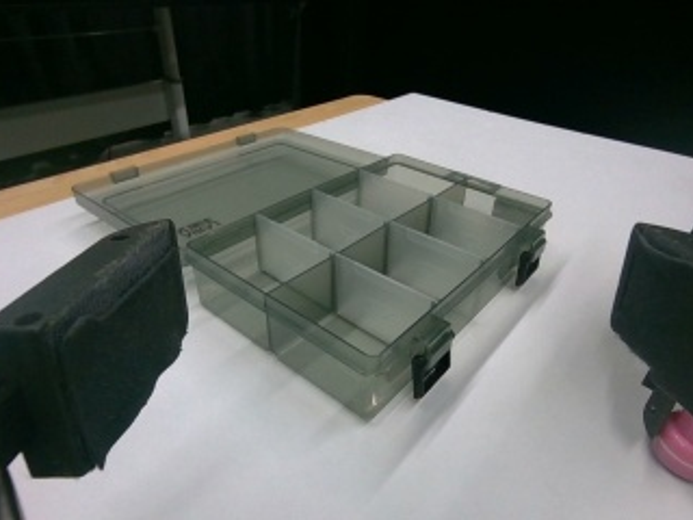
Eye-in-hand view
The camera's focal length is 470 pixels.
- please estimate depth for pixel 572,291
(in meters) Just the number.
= 0.298
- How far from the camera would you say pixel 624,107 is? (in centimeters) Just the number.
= 80.5
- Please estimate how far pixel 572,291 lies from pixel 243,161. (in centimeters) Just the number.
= 31.4
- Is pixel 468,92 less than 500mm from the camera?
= No.
